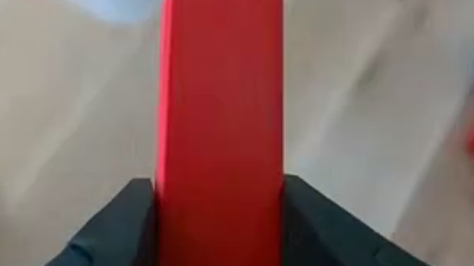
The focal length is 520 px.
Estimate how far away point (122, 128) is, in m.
0.22
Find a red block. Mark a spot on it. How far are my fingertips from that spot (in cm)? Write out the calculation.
Where the fingertips would meet: pixel (214, 206), depth: about 11.0 cm
Red block: pixel (221, 89), depth: about 9.9 cm
Ahead = object depth - fingertip depth = 9.9 - 11.0 = -1.1 cm
Right of the fingertips: about 0.0 cm
Down from the fingertips: about -2.4 cm
Total distance = sqrt(ahead^2 + right^2 + down^2) = sqrt((-1.1)^2 + 0.0^2 + (-2.4)^2) = 2.6 cm
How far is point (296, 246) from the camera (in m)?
0.09
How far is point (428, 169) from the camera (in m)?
0.22
